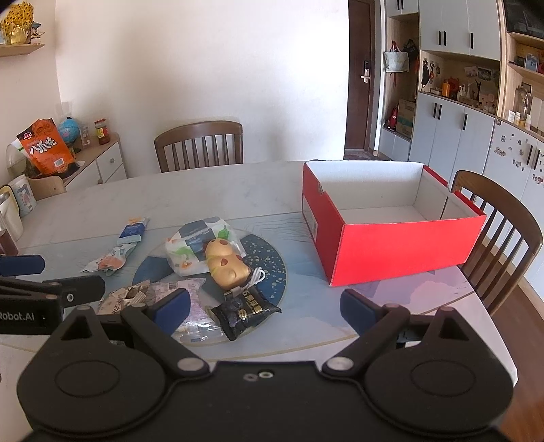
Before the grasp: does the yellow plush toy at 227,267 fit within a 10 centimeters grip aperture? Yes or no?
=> Yes
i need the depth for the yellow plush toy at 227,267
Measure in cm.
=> Seen from the camera, the yellow plush toy at 227,267 lies at a depth of 32.7 centimeters.
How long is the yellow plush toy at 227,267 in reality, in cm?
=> The physical length of the yellow plush toy at 227,267 comes to roughly 7.2 centimeters.
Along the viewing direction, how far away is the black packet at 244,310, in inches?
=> The black packet at 244,310 has a depth from the camera of 11.2 inches.
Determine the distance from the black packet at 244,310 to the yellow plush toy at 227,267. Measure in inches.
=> The straight-line distance between the black packet at 244,310 and the yellow plush toy at 227,267 is 2.6 inches.
